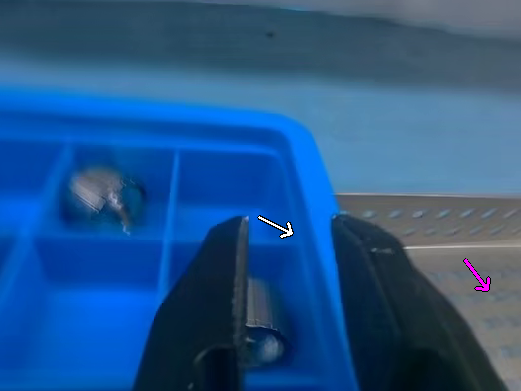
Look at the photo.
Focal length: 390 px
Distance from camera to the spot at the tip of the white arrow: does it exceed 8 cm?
yes

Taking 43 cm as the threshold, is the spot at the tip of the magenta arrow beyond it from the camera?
no

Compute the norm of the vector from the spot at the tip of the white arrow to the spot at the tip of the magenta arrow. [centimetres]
13.7

